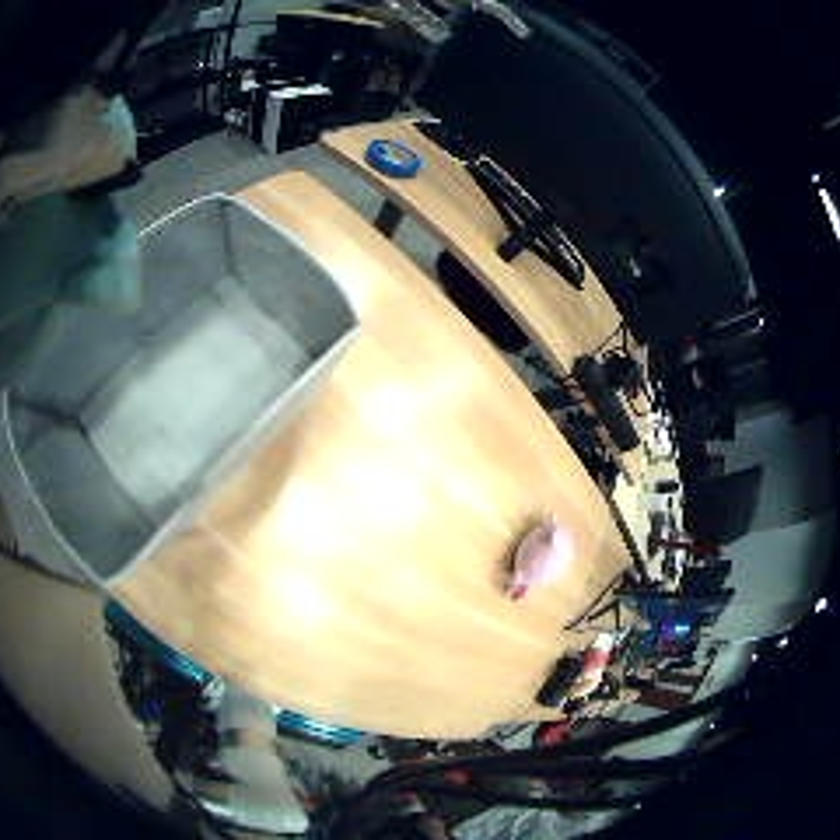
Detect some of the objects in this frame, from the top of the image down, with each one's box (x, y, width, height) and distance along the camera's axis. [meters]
- blue tape roll: [364, 140, 60, 38]; 0.416 m
- black metal stand: [466, 158, 118, 132]; 0.417 m
- pink object: [508, 518, 66, 80]; 0.359 m

